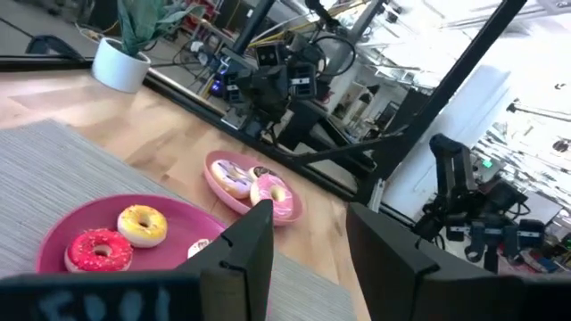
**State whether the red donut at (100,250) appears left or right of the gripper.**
My answer: left.

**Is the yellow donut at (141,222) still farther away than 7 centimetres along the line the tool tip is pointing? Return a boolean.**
True

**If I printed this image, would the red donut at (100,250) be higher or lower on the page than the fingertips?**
The red donut at (100,250) is lower in the image.

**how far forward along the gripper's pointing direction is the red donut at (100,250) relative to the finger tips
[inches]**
3.6 inches along the approach axis.

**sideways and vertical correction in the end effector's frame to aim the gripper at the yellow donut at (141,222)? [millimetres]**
The gripper should go 145 millimetres left and 84 millimetres down.

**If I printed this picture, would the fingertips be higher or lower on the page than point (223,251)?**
In the picture, the fingertips appear higher than point (223,251).

